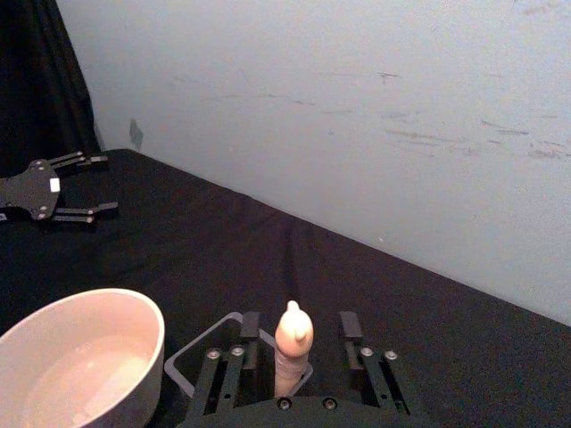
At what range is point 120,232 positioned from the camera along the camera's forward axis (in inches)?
20.71

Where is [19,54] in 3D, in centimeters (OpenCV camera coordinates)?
(-60.9, -36.8, 80.3)

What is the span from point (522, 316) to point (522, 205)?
4.56 inches

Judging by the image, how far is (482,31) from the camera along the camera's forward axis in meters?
0.302

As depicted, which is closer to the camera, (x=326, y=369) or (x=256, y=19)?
(x=326, y=369)

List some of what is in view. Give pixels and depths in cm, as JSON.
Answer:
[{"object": "beige handle", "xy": [293, 350], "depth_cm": 15.8}]

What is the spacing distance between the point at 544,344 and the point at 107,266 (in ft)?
1.620

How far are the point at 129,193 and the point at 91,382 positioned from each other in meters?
0.406

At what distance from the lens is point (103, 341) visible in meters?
0.320

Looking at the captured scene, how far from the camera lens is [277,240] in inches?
19.24

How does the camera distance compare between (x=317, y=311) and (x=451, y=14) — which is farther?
(x=317, y=311)

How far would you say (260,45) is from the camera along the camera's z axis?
0.467 metres

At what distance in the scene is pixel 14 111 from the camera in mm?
827

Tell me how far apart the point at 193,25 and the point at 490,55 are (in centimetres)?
42.3

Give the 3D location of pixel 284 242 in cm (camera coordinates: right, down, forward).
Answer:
(0.1, 3.8, 48.6)

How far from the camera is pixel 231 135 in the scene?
0.584 m

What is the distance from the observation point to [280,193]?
0.560 meters

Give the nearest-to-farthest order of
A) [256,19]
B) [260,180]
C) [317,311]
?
[317,311] → [256,19] → [260,180]
